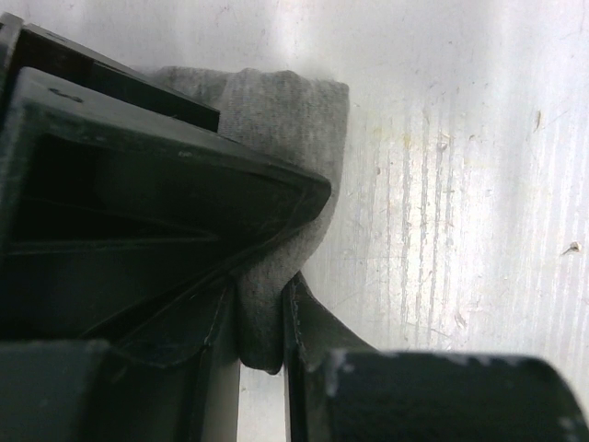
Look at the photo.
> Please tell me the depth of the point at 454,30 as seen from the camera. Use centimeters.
13.9 centimeters or so.
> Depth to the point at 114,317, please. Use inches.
Looks like 3.7 inches.
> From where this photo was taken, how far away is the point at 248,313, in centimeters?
It's 12.0 centimeters away.
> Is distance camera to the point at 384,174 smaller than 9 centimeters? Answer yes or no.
No
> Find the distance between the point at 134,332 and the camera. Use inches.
Around 3.7 inches.
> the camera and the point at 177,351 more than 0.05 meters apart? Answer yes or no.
Yes
